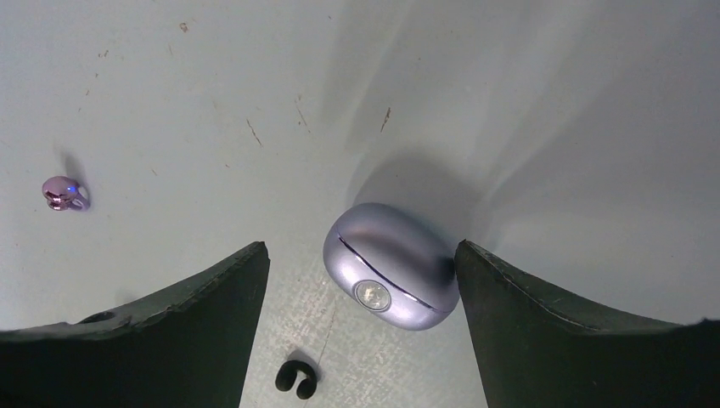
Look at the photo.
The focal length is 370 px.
Query: Would it be wrong to deny that the black earbud at column 293, row 365 is to the right of the lilac earbud at column 61, row 187, from the camera's perspective?
Result: yes
Query: Is the gripper's right side, from the camera's view, the side facing the black earbud at column 293, row 365?
Result: no
Query: If this photo were flipped left to right, which half would the lilac earbud at column 61, row 187 appear in, left or right?
Result: right
Query: If the robot must leave behind whichever item appears nearer the bottom of the photo, which of the lilac earbud at column 61, row 187 or the black earbud at column 293, row 365 does it take?
Result: the lilac earbud
